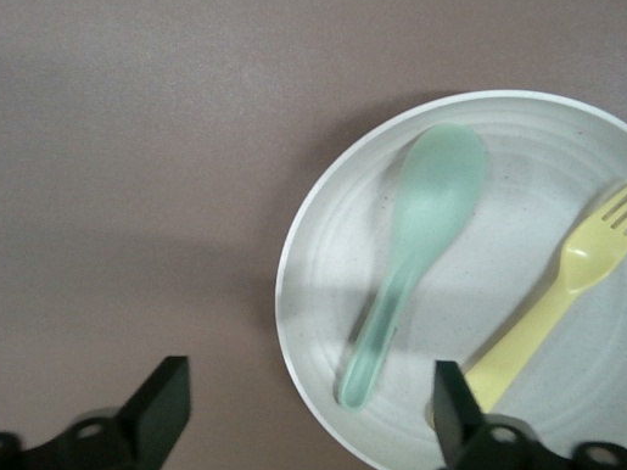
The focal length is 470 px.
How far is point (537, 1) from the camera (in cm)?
21.1
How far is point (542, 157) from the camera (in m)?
0.224
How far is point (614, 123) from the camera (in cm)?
19.9
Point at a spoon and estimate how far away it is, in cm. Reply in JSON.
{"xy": [443, 166], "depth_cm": 21.3}
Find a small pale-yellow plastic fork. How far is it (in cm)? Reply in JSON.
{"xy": [595, 247], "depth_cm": 22.4}
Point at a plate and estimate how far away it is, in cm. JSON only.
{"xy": [620, 361], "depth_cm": 24.0}
